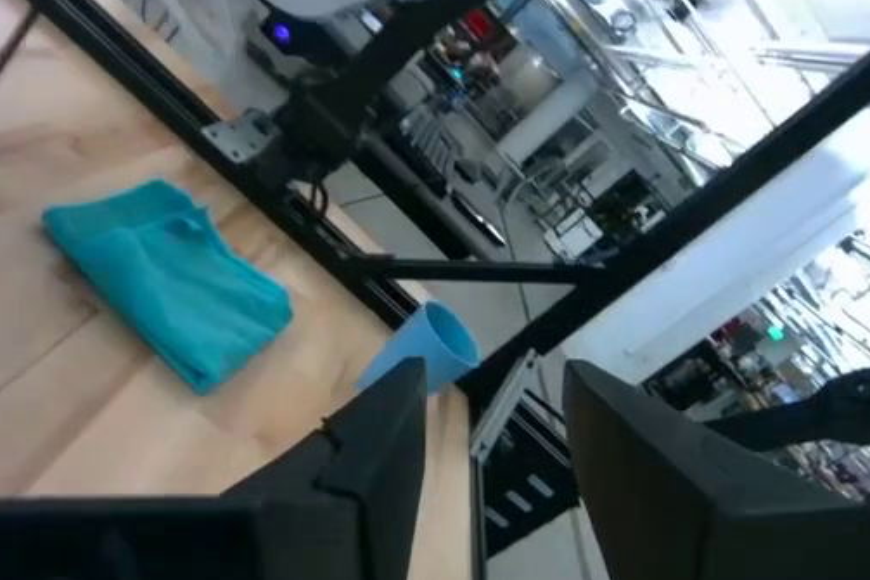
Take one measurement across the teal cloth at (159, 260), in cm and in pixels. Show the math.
True span ≈ 16.2 cm
Endpoints: (101, 201), (253, 354)
Apparent span = √((253 - 101)² + (354 - 201)²) = 216 px
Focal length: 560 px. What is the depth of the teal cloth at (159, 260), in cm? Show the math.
Distance = focal length × true span / apparent span = 560 × 16.2 / 216 = 42.0 cm
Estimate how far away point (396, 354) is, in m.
0.53
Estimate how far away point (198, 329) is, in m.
0.40
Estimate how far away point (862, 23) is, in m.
3.81
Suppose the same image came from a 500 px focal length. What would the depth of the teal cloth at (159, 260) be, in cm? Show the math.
Distance = focal length × true span / apparent span = 500 × 16.2 / 216 = 37.5 cm
